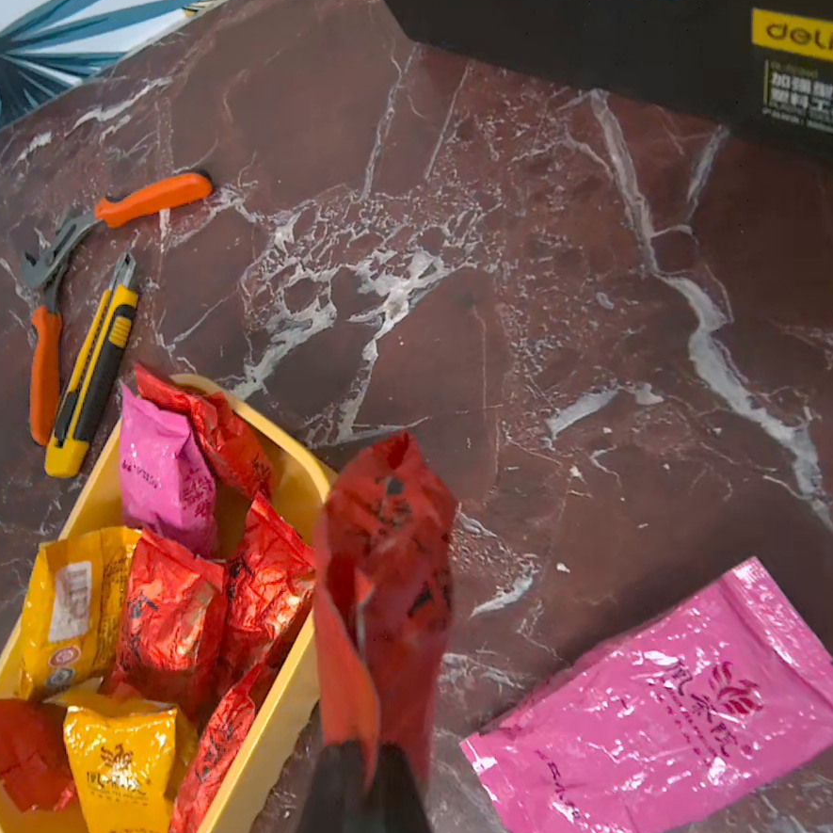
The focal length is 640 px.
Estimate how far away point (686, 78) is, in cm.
26.4
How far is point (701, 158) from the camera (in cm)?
29.0
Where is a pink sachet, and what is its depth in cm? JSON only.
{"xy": [707, 698], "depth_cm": 21.2}
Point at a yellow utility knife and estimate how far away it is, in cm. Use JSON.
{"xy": [99, 361], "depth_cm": 45.0}
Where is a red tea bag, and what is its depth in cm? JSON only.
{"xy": [168, 655], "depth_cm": 30.7}
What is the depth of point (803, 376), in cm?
25.2
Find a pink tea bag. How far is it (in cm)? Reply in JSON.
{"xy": [168, 479], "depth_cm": 31.2}
